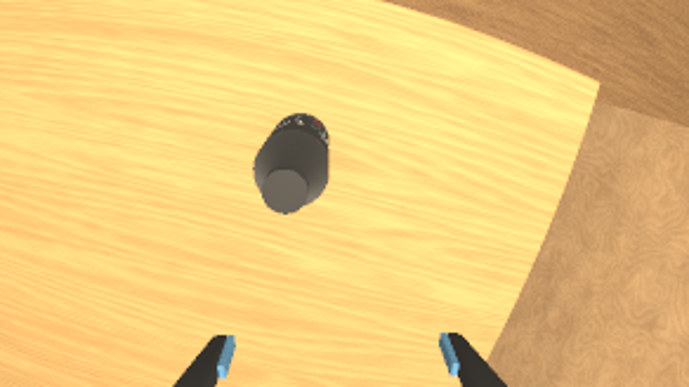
the bottle at (x=298, y=154) L/R of the fingertips: Left.
TCP vertical move in camera frame for the bottle at (x=298, y=154): Up.
fingertips to the spot at pixel (x=97, y=119): 40 cm.
L/R of the spot at pixel (x=409, y=281) w.r.t. gripper: Right.
TCP vertical move in camera frame for the spot at pixel (x=272, y=161): Up.
jaw tips to the bottle at (x=298, y=154) forward along the gripper's pointing direction: 17 cm.
